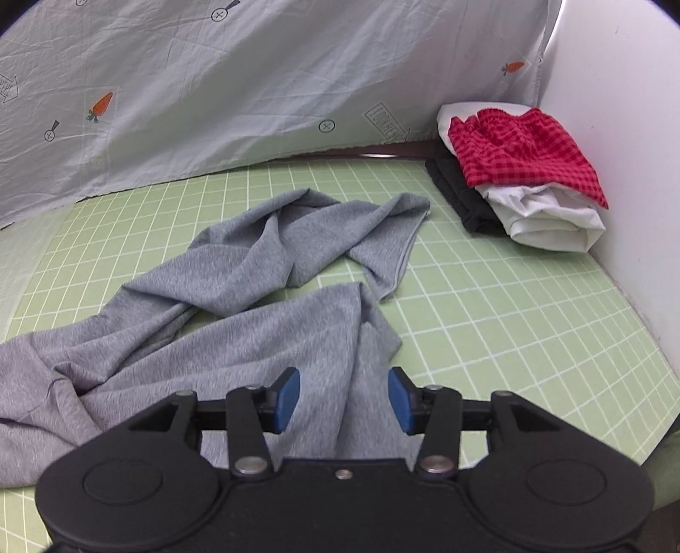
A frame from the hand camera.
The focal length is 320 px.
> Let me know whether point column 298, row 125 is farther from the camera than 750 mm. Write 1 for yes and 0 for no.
0
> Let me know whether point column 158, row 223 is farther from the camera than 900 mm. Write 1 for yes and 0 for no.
0
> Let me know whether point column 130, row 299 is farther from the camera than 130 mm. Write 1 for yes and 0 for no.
1
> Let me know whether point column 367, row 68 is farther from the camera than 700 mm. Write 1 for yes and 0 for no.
0
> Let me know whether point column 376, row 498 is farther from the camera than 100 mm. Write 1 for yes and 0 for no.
0
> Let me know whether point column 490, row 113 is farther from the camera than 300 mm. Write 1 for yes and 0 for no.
1
